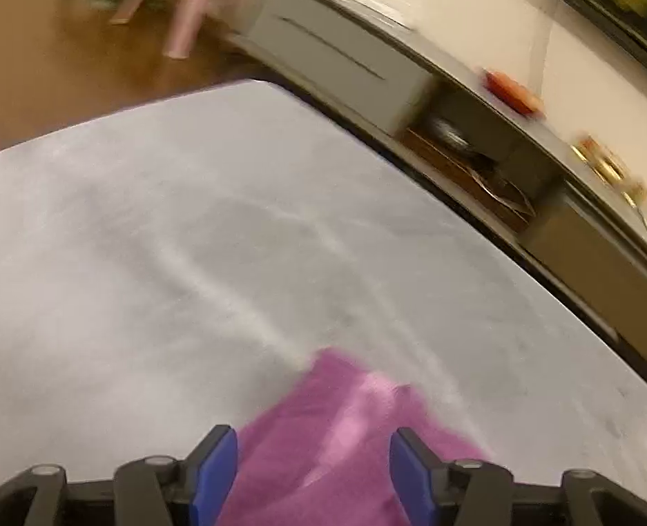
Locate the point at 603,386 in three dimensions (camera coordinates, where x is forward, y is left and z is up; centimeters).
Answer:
(47.1, -29.4, -12.2)

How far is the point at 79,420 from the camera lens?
0.209 m

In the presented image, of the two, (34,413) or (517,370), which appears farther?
(517,370)

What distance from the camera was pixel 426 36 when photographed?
66.10 inches

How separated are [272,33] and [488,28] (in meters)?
0.721

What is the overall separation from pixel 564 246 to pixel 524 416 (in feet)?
3.685

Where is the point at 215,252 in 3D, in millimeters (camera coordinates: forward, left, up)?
(337, 72, 8)

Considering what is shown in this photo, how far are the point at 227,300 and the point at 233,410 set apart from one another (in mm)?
77

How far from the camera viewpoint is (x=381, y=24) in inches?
57.51

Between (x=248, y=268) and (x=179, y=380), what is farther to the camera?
(x=248, y=268)

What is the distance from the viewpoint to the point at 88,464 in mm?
196

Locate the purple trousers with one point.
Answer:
(346, 474)

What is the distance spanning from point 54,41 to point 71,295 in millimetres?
1641

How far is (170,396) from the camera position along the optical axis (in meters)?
0.243

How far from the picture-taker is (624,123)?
1475 mm

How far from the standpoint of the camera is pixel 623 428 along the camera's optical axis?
1.430 ft

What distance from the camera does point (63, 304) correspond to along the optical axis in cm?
24.9

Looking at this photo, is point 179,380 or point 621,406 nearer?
point 179,380
